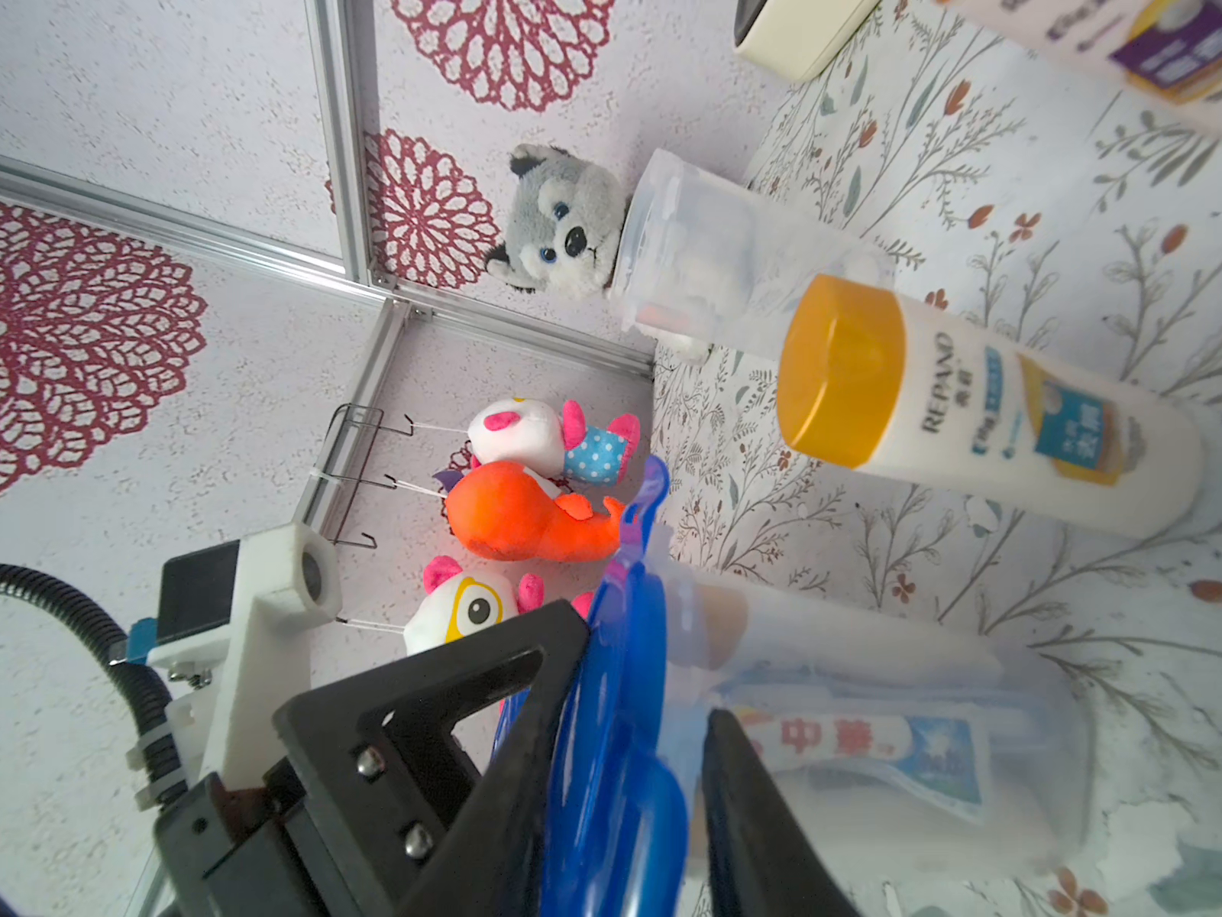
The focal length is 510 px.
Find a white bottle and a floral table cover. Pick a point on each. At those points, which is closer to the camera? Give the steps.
White bottle: at (913, 396), depth: about 11.6 cm
Floral table cover: at (1147, 250), depth: about 16.4 cm
Compare the depths: 11.6 < 16.4
Closer: white bottle
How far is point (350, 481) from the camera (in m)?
0.578
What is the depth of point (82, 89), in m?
0.552
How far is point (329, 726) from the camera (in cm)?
12.0
